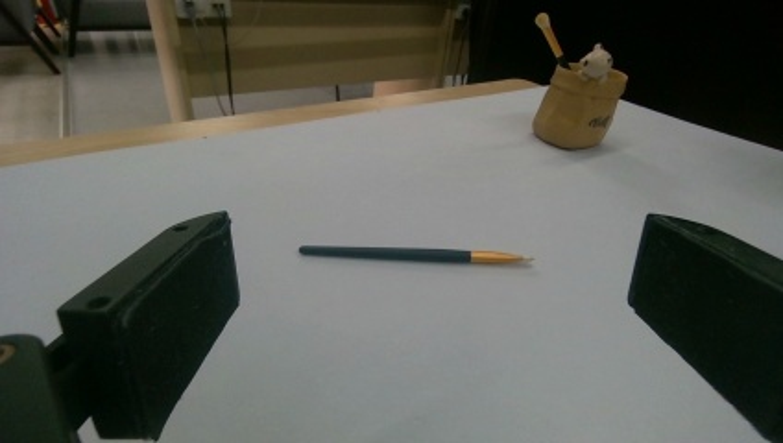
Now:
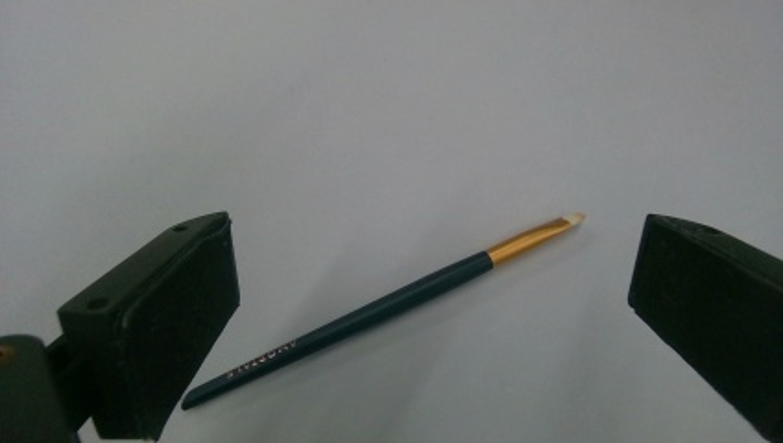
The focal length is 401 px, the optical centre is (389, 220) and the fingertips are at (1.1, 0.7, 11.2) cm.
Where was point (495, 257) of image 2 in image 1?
[473, 256]
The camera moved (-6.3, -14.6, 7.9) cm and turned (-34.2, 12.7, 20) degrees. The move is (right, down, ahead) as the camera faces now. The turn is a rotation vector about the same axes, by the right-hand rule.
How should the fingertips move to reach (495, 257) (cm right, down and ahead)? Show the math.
In image 1: (473, 256)
Lens distortion: small
Corrected for the turn = (473, 256) rotated by (34.2, -12.7, -20) degrees = (349, -17)
Parallax in y = -17 - 257 = -274 px
Pixels from centre = -17 - 220 = -237 px
Depth = (focal length × move down - pixels from centre × move ahead) / parallax = (401 × (-14.6) - (-237) × 7.9) / (-274) = (-5854.6 - (-1872.3)) / (-274) = -3982.3 / (-274) = 14.5 cm
Right of the camera = (x - centre x) × depth / focal length = (495 - 389) × 14.5 / 401 = 3.8 cm
Down from the camera = (y - centre y) × depth / focal length = (257 - 220) × 14.5 / 401 = 1.3 cm
From the fingertips = (right, down, depth) - fingertips = (3.8, 1.3, 14.5) - (1.1, 0.7, 11.2) = (2.7, 0.6, 3.3) cm
Between the fingers? no
